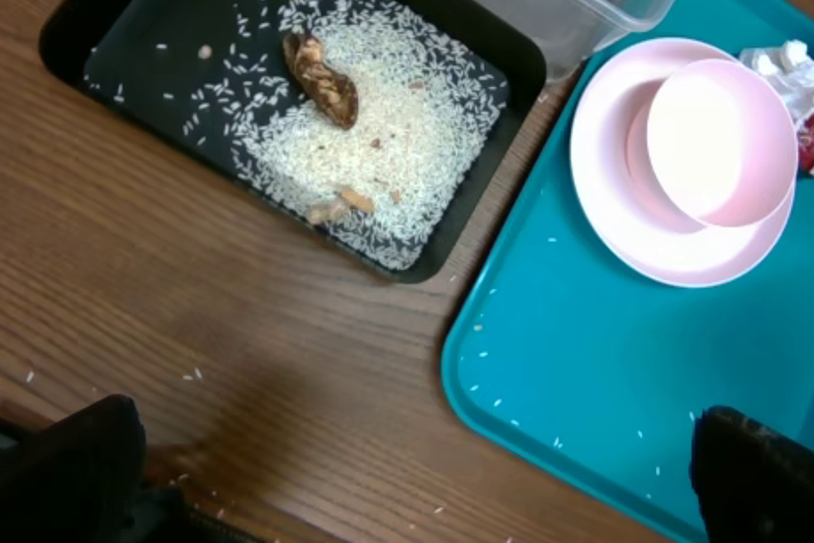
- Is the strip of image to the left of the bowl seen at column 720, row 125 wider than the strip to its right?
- yes
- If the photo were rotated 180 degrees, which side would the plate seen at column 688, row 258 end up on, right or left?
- left
